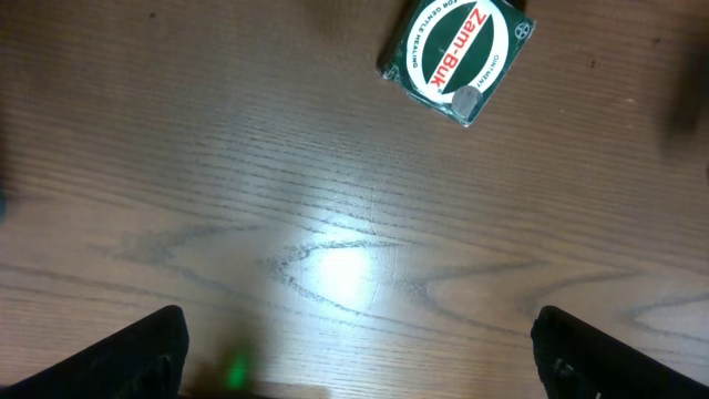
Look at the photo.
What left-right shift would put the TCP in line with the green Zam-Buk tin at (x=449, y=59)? 50 mm right.
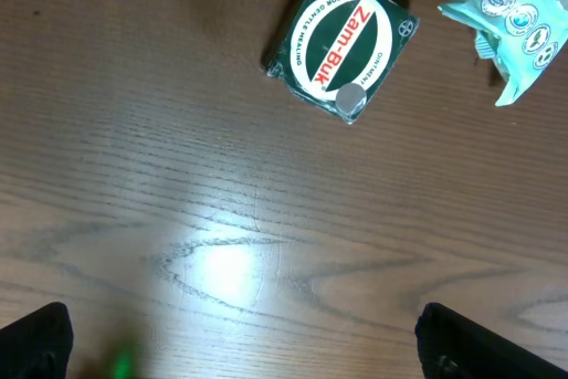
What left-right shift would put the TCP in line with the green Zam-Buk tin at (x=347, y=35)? 56 mm right.
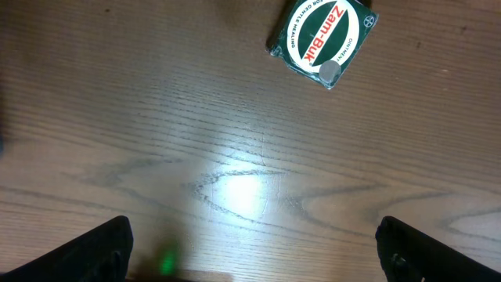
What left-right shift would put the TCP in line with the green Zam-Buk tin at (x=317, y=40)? 49 mm right.
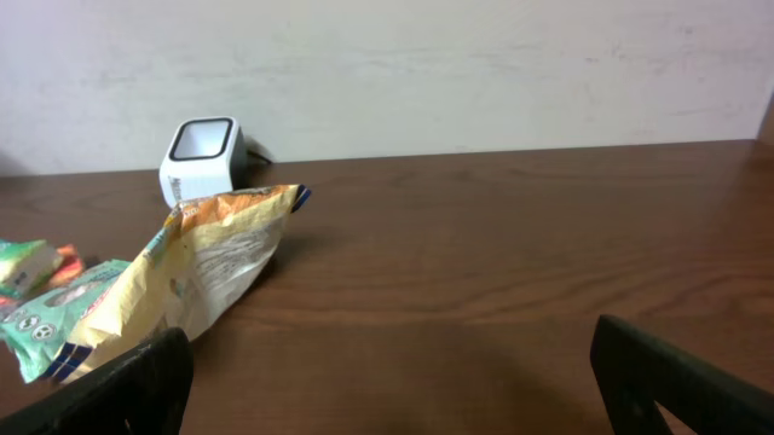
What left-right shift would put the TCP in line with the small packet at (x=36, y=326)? 259 mm left.
